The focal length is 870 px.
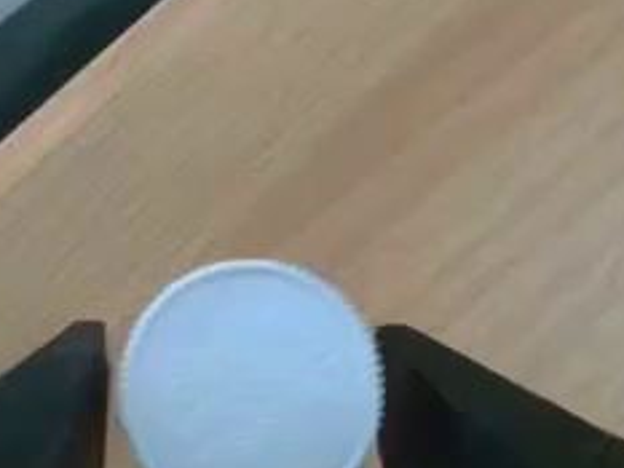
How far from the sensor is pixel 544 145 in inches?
6.30

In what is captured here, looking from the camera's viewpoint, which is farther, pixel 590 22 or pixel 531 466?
pixel 590 22

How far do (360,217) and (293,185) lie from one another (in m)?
0.013

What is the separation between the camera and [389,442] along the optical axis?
10.3 cm

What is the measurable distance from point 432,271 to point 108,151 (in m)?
0.060

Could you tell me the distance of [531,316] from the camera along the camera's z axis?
155mm

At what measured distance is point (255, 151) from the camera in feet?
0.499

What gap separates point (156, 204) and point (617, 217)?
8.0 centimetres

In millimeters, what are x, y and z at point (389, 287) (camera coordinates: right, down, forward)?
(13, 9, 153)

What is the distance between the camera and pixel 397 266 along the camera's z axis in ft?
0.503

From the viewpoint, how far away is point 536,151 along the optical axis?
160 millimetres

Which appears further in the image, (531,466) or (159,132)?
(159,132)

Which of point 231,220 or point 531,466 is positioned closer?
point 531,466

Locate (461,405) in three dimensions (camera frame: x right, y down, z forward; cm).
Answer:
(1.4, 1.6, 8.6)

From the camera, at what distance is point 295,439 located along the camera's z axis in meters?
0.084

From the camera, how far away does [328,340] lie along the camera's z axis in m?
0.086

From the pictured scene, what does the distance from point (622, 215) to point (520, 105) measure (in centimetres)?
2.6

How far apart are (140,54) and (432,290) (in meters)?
0.066

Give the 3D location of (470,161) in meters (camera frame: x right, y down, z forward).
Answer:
(0.027, -0.013, 0.158)

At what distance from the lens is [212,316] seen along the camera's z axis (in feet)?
0.277

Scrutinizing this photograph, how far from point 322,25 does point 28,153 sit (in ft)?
0.188
